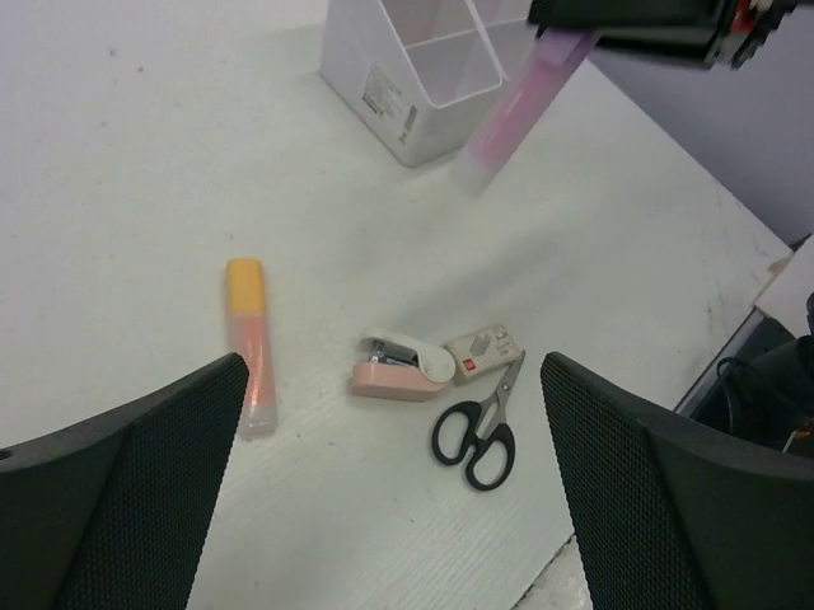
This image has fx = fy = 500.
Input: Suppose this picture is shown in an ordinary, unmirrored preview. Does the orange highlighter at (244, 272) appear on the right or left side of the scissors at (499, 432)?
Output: left
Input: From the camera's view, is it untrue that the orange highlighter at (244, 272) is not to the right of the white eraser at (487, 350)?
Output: no
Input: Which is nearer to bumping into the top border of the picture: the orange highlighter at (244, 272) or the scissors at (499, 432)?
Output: the orange highlighter
